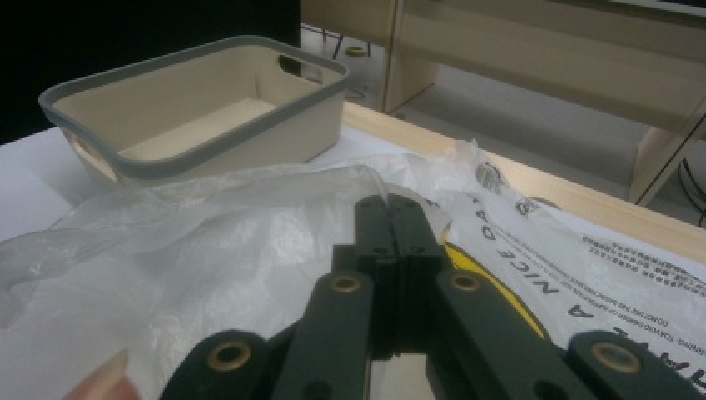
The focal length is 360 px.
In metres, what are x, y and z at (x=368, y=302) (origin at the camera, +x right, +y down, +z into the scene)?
(0.003, 0.018, 0.066)

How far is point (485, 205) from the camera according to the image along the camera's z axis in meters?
0.34

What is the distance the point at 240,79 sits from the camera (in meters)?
0.52

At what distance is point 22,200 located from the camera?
1.154 feet

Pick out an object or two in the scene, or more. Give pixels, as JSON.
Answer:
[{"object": "bag", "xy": [207, 250]}]

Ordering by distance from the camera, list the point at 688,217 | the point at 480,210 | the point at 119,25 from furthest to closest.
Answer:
the point at 688,217, the point at 119,25, the point at 480,210

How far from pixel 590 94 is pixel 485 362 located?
5.571ft

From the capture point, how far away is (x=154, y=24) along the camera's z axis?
0.92 meters

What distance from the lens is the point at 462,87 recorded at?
2.36 meters

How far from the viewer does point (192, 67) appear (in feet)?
1.48

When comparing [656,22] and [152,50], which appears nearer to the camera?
[152,50]

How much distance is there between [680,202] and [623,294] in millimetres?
1834

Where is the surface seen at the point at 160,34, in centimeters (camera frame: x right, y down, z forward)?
(-50.3, -44.1, 94.4)

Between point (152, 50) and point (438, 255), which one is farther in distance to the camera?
point (152, 50)

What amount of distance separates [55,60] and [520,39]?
5.017ft

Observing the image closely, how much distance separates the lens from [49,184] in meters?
0.37

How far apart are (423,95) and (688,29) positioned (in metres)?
1.25

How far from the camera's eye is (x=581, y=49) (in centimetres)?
134.8
